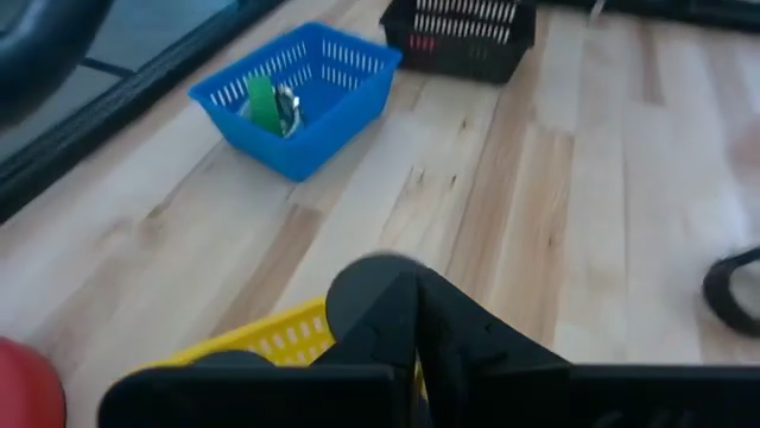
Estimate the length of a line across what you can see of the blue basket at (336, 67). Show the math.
Actual size ≈ 11.7 cm
Opposite edges: (267, 44), (350, 138)
Size in the image = √((350 - 267)² + (138 - 44)²) = 125 px
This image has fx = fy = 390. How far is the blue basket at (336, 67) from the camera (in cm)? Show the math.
Distance = focal length · actual size / size in the image = 390 · 11.7 / 125 = 36.5 cm
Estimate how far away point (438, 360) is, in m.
0.078
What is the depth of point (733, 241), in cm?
29.1
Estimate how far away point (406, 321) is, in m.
0.074
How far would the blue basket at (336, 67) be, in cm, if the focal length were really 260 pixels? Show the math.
Distance = focal length · actual size / size in the image = 260 · 11.7 / 125 = 24.3 cm
